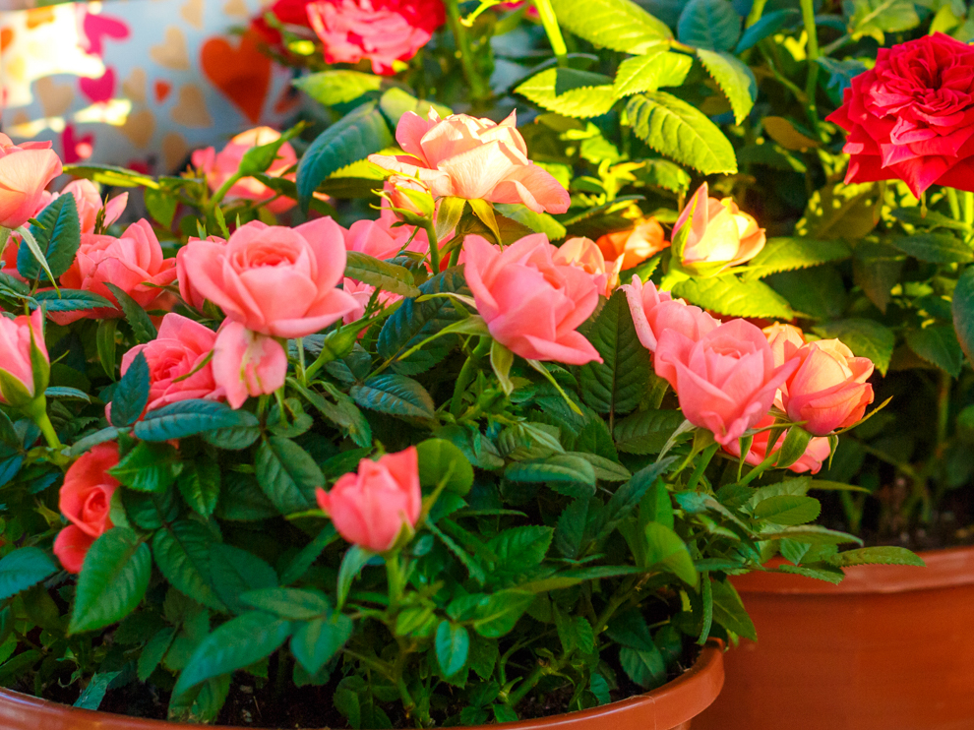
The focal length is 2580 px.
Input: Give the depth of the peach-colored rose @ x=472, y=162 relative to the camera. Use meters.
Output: 0.70 m
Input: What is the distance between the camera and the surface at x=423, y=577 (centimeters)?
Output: 66 cm
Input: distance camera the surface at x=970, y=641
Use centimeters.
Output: 82 cm
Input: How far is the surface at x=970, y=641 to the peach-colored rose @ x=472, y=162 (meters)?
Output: 0.24 m
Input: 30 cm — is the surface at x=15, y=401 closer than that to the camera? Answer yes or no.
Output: No
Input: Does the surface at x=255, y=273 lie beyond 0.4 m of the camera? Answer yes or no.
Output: Yes
